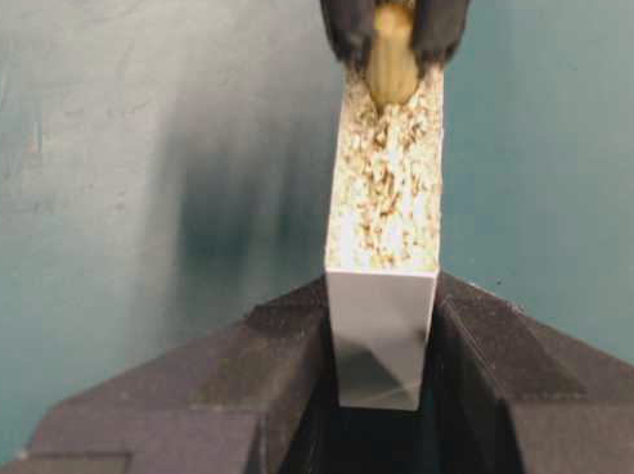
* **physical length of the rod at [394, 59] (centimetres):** 1.4
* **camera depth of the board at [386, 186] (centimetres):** 11.8
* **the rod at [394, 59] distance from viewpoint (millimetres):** 117
